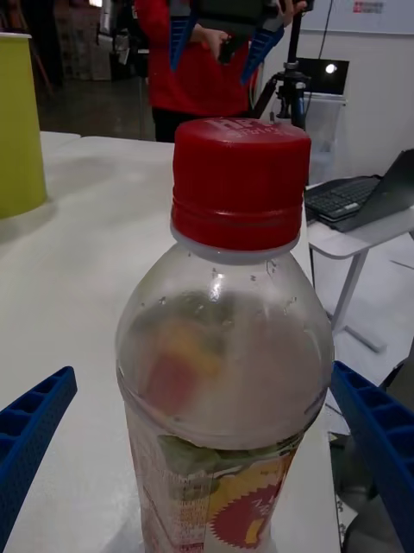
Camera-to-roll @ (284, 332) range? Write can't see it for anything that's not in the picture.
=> can't see it
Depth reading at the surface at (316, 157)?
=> Roughly 244.3 centimetres from the viewpoint.
